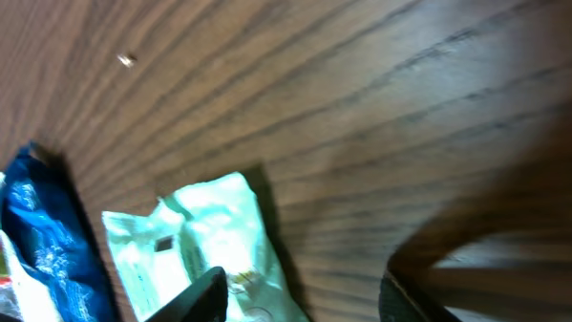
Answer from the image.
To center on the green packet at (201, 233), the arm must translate left.
